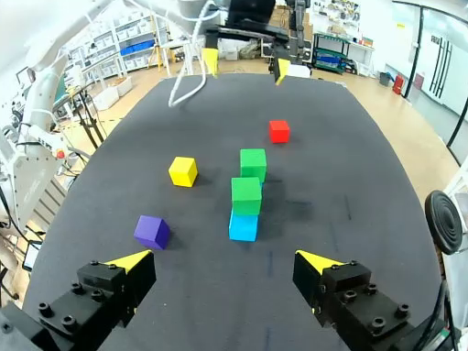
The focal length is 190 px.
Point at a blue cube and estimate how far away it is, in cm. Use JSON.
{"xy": [242, 224], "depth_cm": 20.8}
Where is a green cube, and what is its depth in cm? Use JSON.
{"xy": [246, 190], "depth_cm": 19.6}
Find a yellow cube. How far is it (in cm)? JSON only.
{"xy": [183, 169], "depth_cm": 26.3}
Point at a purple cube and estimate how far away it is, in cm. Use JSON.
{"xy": [153, 231], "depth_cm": 20.2}
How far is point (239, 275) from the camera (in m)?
0.20
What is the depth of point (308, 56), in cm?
287.1
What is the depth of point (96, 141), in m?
1.60
